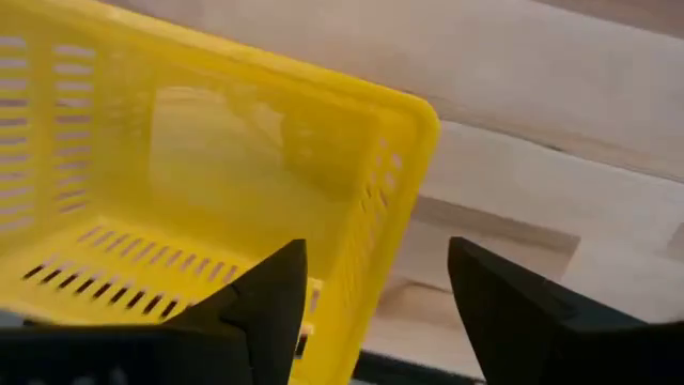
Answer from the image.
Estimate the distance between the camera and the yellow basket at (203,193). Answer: Roughly 0.176 meters
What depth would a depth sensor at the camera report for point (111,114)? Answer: Roughly 0.165 meters
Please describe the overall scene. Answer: A yellow plastic basket with slots in its side and base occupies the left part of the view, and it appears to be empty. Pale wooden boards fill the background on the right. Two black gripper fingers extend into the view from the bottom edge, and the image is slightly blurred.
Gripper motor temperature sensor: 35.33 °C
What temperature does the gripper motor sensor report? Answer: The gripper motor sensor reports a temperature of 35.33 °C.
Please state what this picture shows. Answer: The picture shows an empty-looking yellow plastic basket with slotted sides and base, set against a pale wooden surface, with two dark gripper fingers in the foreground.
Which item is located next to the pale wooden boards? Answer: The yellow basket is next to the pale wooden boards.
